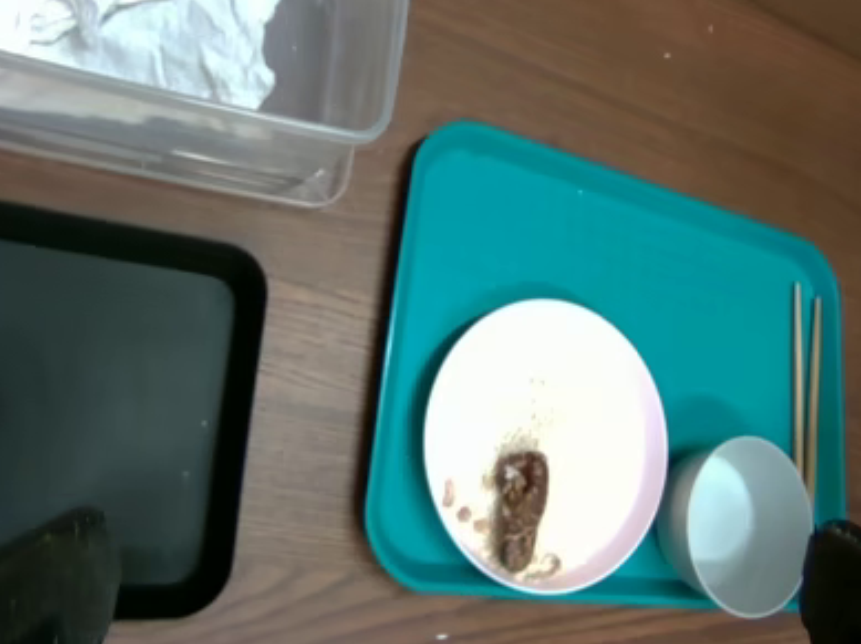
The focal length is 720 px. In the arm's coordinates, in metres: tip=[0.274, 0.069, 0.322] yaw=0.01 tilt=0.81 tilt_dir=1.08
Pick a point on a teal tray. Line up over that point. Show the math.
Teal tray: at (532, 224)
Spot straight below the gripper: (183, 480)
Offset right in the picture ≈ 0.220 m
Offset up in the picture ≈ 0.177 m
Picture right, in the arm's axes = (cos(yaw), sin(yaw)) = (cos(0.01), sin(0.01)) = (1.000, 0.010)
Picture up, in the arm's axes = (-sin(yaw), cos(yaw)) = (-0.010, 1.000)
Move = offset right · picture right + offset up · picture up = 0.220 · (1.000, 0.010) + 0.177 · (-0.010, 1.000) = (0.218, 0.179) m
Goal = tip + move = (0.274, 0.069) + (0.218, 0.179) = (0.492, 0.248) m
Distance to move = √(0.218² + 0.179²) = 0.282 m
Lined up before moving (within 0.02 m)? 0.282 ≥ 0.02, so no
